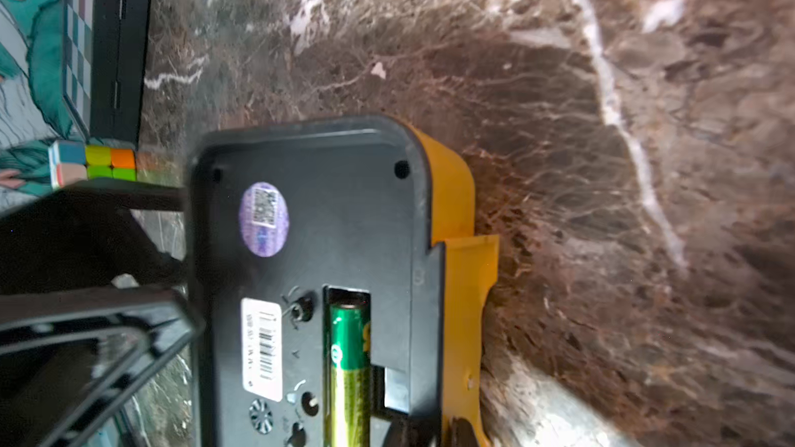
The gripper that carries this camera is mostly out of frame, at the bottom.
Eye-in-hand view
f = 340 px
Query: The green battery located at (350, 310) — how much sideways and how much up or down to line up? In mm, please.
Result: left by 23 mm; up by 25 mm
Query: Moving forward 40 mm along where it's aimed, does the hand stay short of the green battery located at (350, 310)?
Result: no
